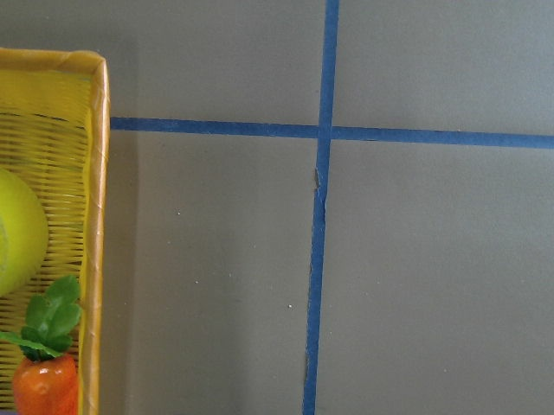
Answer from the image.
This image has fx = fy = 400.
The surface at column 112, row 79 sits 12.3 in from the camera.
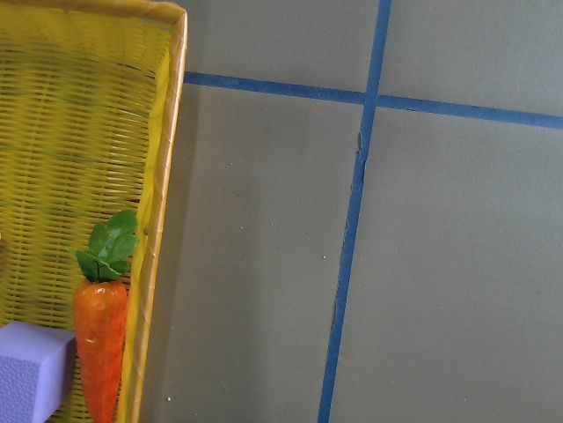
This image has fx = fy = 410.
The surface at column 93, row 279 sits 13.1 in from the camera.
